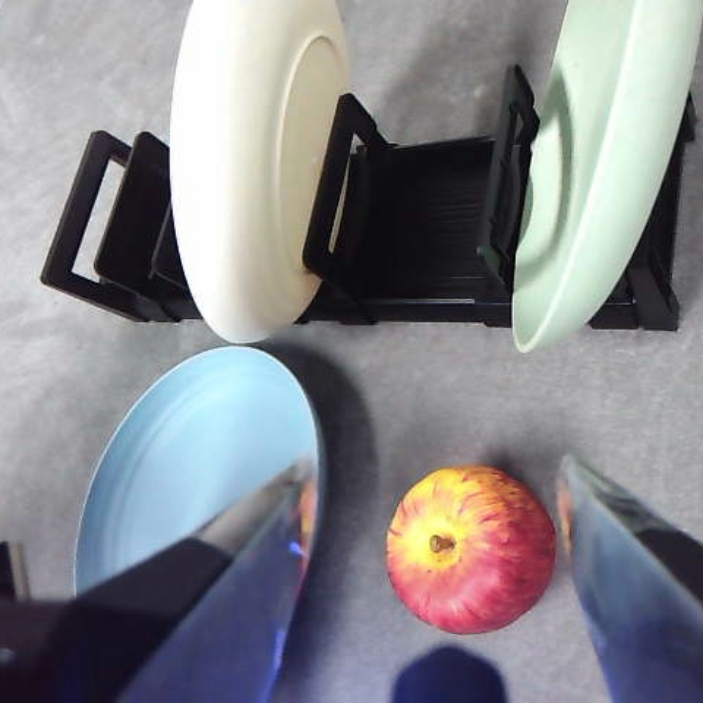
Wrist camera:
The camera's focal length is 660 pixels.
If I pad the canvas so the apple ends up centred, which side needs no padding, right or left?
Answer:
Left.
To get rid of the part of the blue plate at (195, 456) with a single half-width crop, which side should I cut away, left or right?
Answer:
Left.
